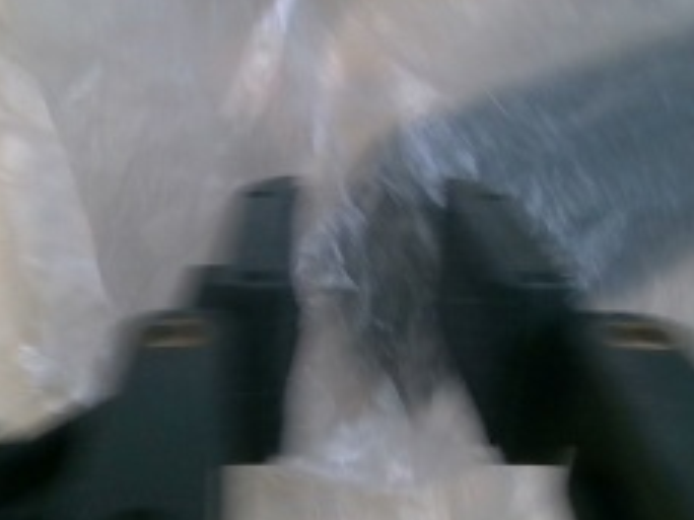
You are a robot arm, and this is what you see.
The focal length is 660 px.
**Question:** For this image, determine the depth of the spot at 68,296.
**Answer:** About 14 cm

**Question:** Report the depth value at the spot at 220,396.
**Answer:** About 7 cm

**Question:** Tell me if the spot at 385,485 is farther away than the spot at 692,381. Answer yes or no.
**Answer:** Yes

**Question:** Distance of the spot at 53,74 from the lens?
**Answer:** About 16 cm

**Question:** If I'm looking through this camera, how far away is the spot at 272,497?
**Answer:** About 12 cm

